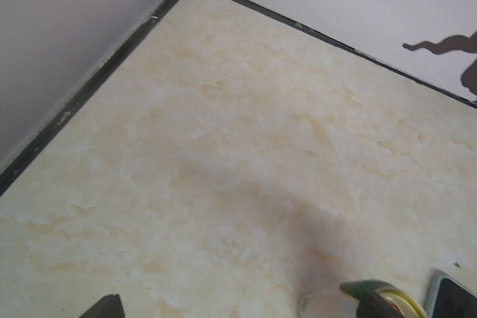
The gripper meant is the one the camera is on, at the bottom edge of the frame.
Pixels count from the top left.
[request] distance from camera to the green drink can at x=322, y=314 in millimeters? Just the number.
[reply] 212
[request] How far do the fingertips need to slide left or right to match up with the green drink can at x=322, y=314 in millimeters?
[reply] right 73
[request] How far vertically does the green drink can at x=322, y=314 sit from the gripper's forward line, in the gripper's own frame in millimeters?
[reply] down 112
